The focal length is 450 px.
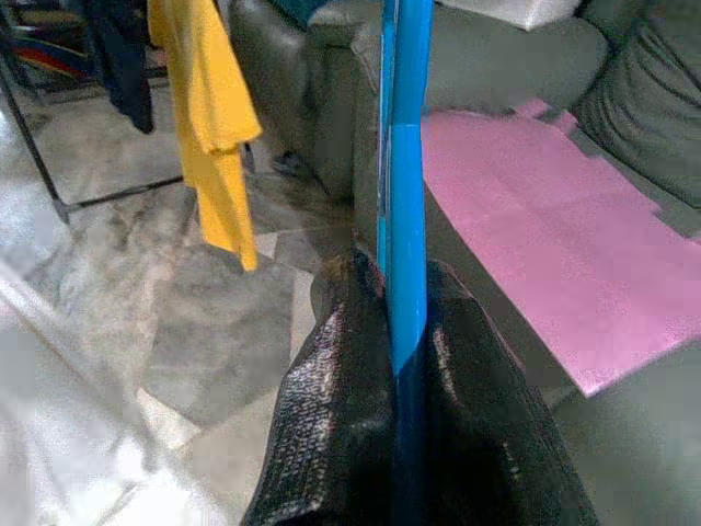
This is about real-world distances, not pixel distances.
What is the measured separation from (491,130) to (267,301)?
0.588 meters

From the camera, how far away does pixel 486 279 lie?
601mm

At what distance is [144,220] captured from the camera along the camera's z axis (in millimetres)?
1171

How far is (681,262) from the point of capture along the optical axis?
0.655 meters

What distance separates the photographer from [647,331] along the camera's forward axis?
54.7cm

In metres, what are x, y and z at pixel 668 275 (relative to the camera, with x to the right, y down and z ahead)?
(0.453, 0.024, 0.628)

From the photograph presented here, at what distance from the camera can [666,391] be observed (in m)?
0.506

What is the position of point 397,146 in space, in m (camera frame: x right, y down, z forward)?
(0.008, -0.019, 0.075)

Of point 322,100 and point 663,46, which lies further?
point 322,100

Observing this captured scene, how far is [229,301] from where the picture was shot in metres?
1.002

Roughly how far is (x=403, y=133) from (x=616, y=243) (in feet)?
2.300

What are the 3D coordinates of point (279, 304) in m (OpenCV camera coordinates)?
(-0.156, 0.103, 1.008)

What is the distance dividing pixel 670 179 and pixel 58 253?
1324mm

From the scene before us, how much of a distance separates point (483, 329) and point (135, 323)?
1.008 meters

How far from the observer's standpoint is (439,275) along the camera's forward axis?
3.06 inches

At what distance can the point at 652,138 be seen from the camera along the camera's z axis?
835 millimetres

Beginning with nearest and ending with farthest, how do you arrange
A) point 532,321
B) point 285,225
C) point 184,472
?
point 532,321, point 184,472, point 285,225

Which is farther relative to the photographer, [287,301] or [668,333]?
[287,301]

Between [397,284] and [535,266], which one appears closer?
[397,284]

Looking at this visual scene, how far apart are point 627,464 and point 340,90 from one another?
2.672 ft

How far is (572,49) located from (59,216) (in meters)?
1.283

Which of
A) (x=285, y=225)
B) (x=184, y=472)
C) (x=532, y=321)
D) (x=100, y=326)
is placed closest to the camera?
(x=532, y=321)

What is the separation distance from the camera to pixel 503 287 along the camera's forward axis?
1.873ft
